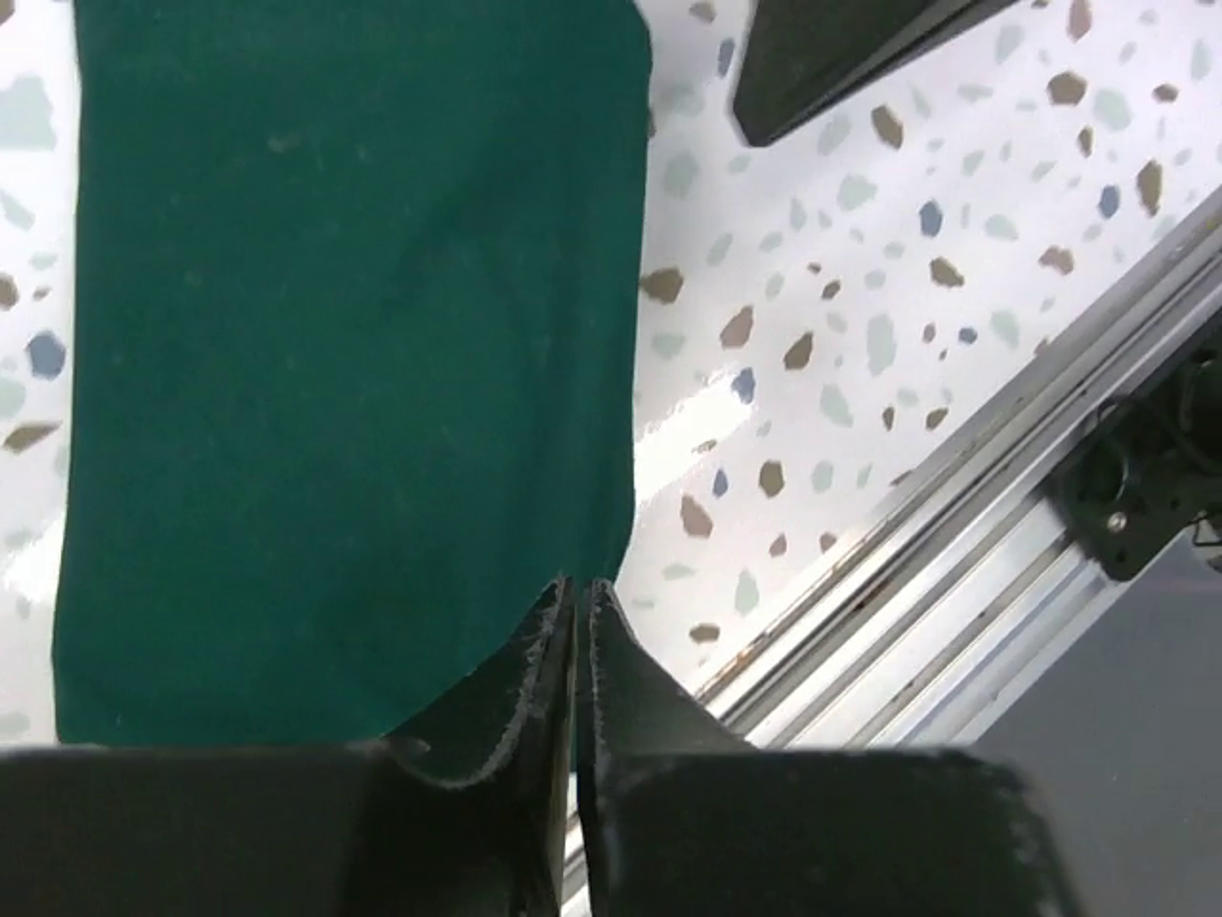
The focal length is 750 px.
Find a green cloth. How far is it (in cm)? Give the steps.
Location: (358, 224)
Endpoints: (77, 361), (631, 381)
Size in pixels = √((631 − 77)² + (381 − 361)²) = 554 px
Physical size ≈ 20.5 cm
Distance from the camera = focal length × physical size / size in pixels = 750 × 20.5 / 554 = 27.8 cm
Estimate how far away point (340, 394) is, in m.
0.283
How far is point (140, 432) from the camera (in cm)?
26.7
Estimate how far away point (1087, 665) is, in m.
0.379
